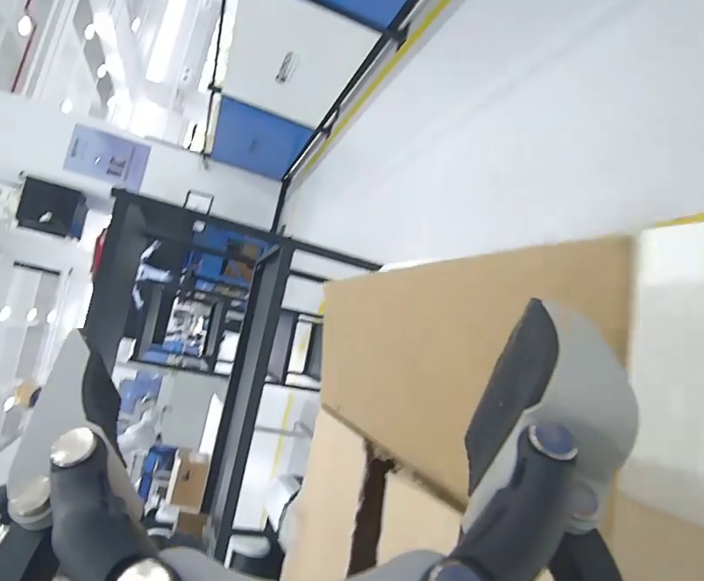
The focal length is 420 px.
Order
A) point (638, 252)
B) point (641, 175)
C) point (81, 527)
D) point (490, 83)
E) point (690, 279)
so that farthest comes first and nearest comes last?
point (490, 83), point (641, 175), point (690, 279), point (638, 252), point (81, 527)

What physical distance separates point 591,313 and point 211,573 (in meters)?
0.137

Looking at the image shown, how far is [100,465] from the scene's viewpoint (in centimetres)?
7.3

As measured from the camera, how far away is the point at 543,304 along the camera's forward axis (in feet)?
0.306

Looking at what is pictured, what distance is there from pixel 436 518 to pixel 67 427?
0.188 metres

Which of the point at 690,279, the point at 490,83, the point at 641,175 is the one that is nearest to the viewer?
the point at 690,279

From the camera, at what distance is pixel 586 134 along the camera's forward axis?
3.882ft

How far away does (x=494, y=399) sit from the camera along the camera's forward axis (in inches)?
3.64

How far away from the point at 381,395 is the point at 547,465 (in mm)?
223

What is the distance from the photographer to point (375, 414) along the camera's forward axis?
0.972 ft

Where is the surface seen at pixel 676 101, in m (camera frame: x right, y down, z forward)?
(0.742, -0.427, 0.965)

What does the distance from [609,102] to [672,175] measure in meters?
0.317

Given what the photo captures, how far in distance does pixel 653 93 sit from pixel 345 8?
215.4 cm

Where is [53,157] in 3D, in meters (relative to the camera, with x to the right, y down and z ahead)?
(-2.002, -0.870, 2.652)

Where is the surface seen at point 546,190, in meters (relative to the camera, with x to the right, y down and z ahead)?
(0.573, -0.286, 1.276)

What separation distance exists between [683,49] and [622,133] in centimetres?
22.0

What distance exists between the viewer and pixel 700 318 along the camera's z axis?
27.6cm

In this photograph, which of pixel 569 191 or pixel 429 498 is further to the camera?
pixel 569 191

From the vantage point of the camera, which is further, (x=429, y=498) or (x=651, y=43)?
(x=651, y=43)

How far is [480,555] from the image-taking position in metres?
0.065

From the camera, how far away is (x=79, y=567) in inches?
2.36

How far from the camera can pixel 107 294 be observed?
81.4 cm
